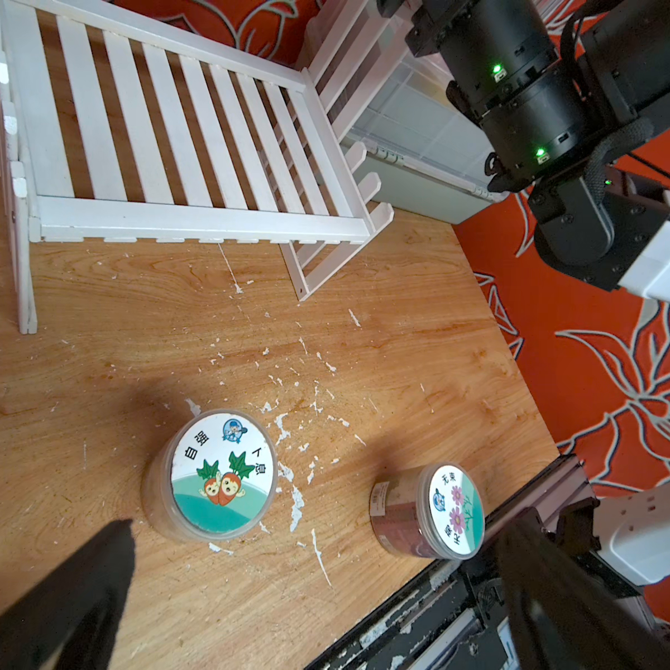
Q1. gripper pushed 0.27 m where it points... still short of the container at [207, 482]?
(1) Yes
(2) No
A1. 2

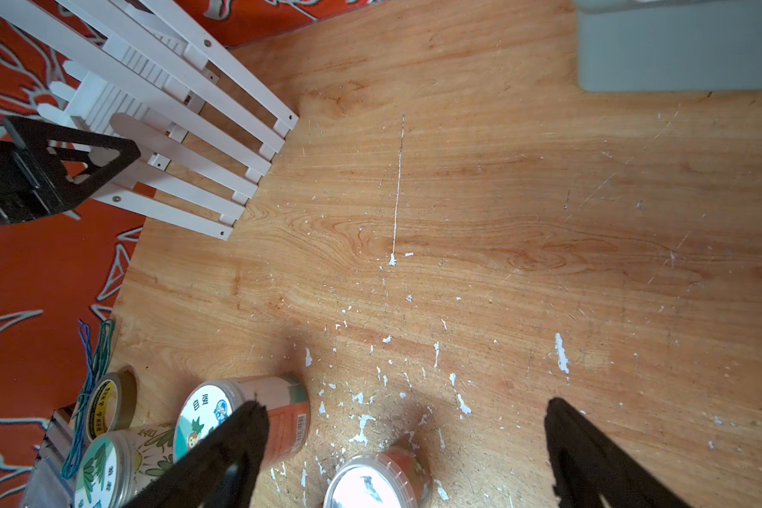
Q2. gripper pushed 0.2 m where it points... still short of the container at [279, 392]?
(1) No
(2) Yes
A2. 1

